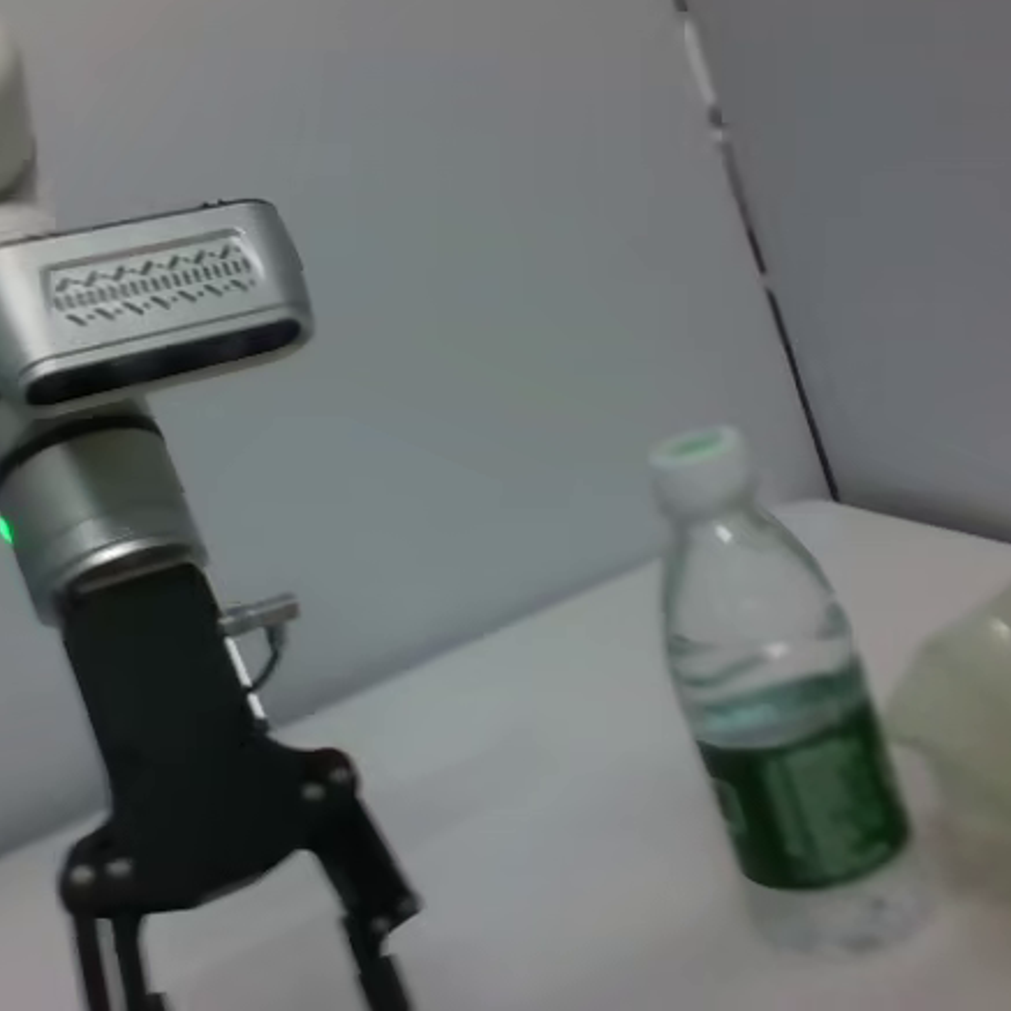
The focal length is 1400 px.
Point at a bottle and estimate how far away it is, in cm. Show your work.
Location: (759, 651)
Opposite edges: (689, 436), (861, 952)
Span in pixels = √((861 − 689)² + (952 − 436)²) = 544 px
Real span ≈ 17.6 cm
Distance = focal length × real span / span in pixels = 1400 × 17.6 / 544 = 45.3 cm
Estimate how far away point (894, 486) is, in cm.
84.1
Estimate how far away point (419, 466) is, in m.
0.868
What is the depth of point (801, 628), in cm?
44.3
